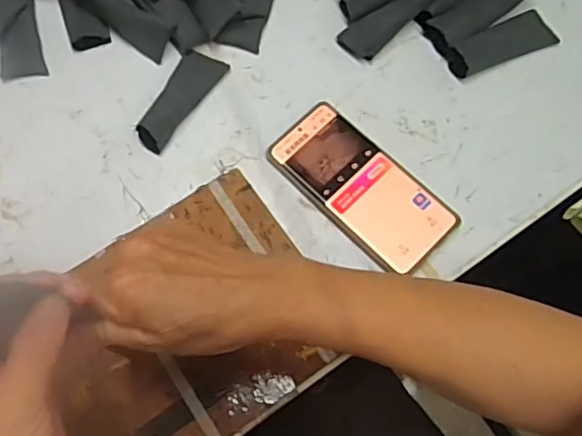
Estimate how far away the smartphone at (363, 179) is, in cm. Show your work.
Opposite edges: (290, 127), (429, 255)
True span parallel to the image plane ≈ 16.0 cm
Apparent span = √((429 − 290)² + (255 − 127)²) = 189 px
Focal length ≈ 570 px
Depth = focal length × true span / apparent span = 570 × 16.0 / 189 = 48.3 cm
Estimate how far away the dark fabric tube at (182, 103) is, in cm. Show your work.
Opposite edges: (218, 60), (145, 148)
True span parallel to the image plane ≈ 10.1 cm
Apparent span = √((218 − 145)² + (148 − 60)²) = 114 px
Depth = focal length × true span / apparent span = 570 × 10.1 / 114 = 50.5 cm
